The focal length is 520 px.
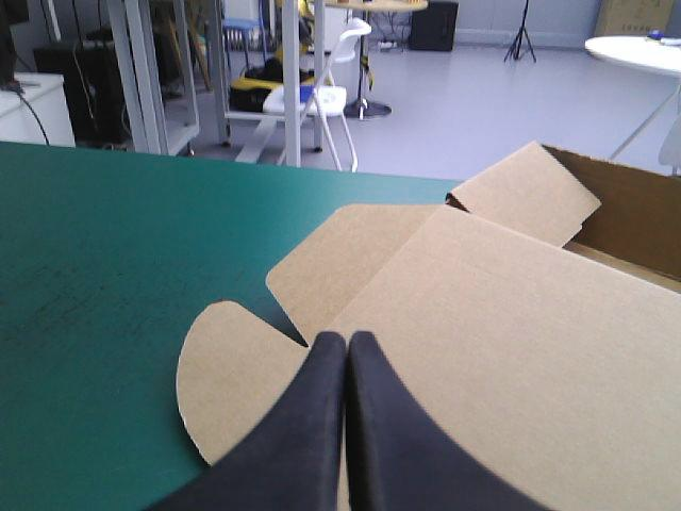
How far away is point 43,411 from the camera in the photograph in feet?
1.231

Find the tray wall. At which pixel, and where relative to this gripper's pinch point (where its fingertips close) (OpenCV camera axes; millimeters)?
(628, 213), offset (309, -51, 447)

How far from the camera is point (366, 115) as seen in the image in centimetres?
354.2

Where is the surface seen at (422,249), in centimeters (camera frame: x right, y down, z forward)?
(7.2, 1.6, 44.8)

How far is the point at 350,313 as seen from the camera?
41.6cm

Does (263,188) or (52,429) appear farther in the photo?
(263,188)

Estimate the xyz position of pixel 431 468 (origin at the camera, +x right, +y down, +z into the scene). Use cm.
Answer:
(1.2, 3.1, 6.9)

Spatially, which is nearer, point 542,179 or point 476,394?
point 476,394

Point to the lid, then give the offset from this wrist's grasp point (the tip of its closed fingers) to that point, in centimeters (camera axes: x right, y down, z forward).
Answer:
(490, 320), offset (10.9, 3.4, 26.3)

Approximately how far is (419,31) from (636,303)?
218.68 inches

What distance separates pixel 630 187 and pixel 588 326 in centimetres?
26.1

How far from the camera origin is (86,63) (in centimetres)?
252.9

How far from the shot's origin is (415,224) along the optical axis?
1.557 feet

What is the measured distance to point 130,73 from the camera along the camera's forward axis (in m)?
1.959

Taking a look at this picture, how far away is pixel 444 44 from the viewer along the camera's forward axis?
217.48 inches

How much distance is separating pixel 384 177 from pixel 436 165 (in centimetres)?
212.6

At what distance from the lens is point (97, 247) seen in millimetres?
570

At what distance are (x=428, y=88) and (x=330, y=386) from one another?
4334 millimetres

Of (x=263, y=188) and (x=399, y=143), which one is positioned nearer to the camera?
(x=263, y=188)
